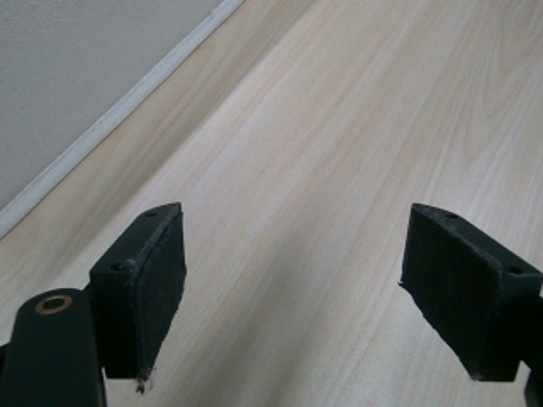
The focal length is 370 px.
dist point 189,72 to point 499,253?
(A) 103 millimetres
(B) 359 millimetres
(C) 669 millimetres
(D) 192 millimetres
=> D
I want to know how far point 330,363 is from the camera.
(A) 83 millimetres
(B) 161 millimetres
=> B
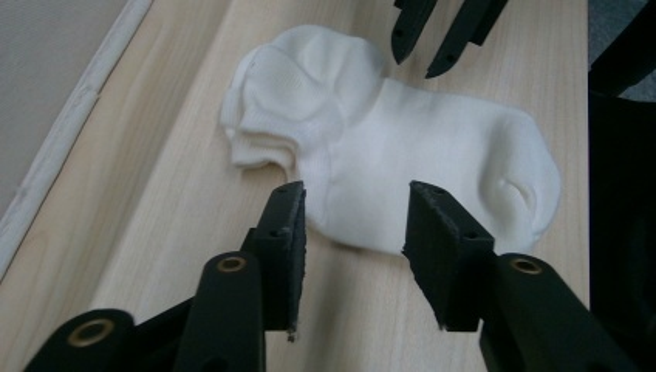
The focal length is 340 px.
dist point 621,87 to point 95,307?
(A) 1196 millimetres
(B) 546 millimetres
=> B
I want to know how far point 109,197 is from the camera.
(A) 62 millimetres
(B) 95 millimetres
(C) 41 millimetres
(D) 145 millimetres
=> D
